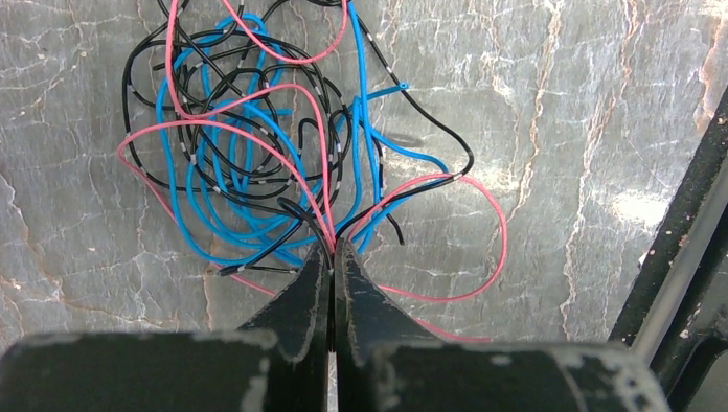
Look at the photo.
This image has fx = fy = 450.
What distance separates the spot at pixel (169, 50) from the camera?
14.1cm
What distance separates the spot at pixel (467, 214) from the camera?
18.5cm
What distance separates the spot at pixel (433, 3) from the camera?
15.6cm
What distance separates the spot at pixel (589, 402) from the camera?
3.1cm
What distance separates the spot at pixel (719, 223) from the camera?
20.1cm
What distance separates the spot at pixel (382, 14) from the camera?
15.6cm
